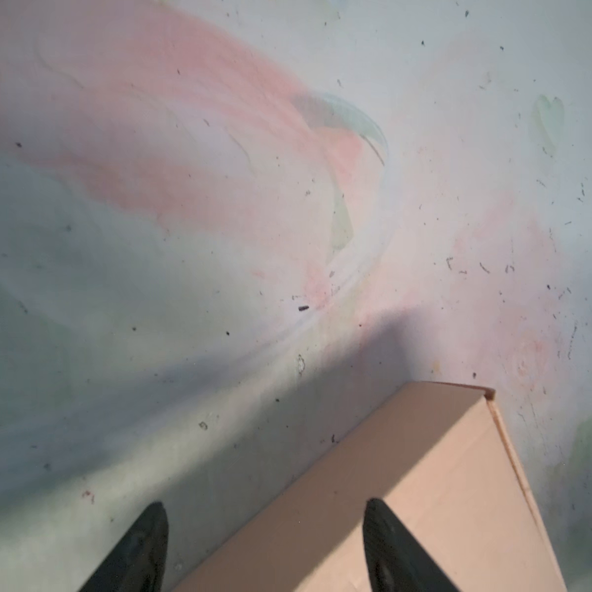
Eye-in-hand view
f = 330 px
How far in front of the tool tip does the box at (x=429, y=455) sit along the gripper's pointing direction, ignoring sideways offset? Measure in centimetres. 2.5 cm
Compared with the jaws, is the box on the left or the right? Right
